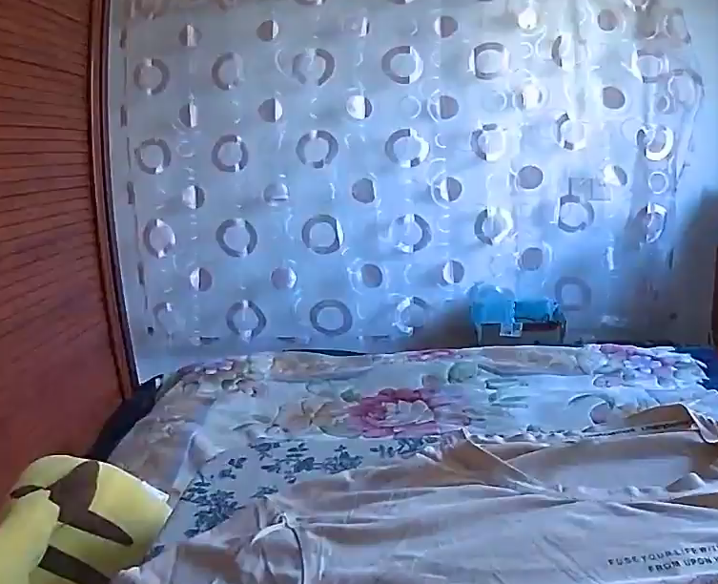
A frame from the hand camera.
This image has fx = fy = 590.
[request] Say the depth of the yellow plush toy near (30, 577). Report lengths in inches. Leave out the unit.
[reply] 17.0
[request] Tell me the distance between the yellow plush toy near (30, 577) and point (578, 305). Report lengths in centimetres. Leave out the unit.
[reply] 210.7
